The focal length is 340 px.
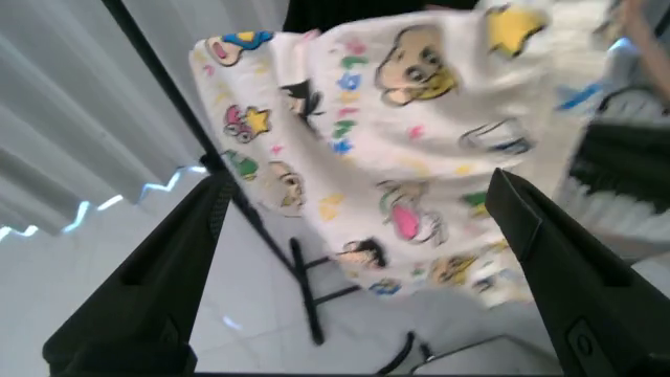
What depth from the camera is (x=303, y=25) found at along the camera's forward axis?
2.177 feet

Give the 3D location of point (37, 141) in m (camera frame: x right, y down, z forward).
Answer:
(-1.122, -0.187, 1.266)

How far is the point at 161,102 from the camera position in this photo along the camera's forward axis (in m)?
1.320

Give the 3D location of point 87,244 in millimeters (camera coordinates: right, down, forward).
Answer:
(-1112, 242, 1516)

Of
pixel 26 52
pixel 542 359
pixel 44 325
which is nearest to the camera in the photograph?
pixel 542 359

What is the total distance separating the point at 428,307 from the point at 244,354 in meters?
0.647

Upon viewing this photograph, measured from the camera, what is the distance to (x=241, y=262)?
4.420 ft

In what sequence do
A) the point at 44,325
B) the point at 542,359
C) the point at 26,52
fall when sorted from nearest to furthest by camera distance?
the point at 542,359, the point at 26,52, the point at 44,325

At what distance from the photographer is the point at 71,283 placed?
141.7 centimetres

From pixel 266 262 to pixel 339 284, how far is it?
30.9 centimetres

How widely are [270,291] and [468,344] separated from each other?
0.695m

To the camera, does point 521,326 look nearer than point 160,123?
Yes

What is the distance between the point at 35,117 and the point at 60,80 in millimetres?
191

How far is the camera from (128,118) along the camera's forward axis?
134.5 centimetres

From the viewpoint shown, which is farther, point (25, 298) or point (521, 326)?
point (25, 298)

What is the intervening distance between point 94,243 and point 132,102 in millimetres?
692

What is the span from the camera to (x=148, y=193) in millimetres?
1623

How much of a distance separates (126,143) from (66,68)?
35.5 centimetres

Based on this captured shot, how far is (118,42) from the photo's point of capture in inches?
42.60

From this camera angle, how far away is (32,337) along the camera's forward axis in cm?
131.1

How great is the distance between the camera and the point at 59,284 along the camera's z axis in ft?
4.668

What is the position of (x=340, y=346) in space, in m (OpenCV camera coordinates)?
(0.026, 0.512, 1.114)
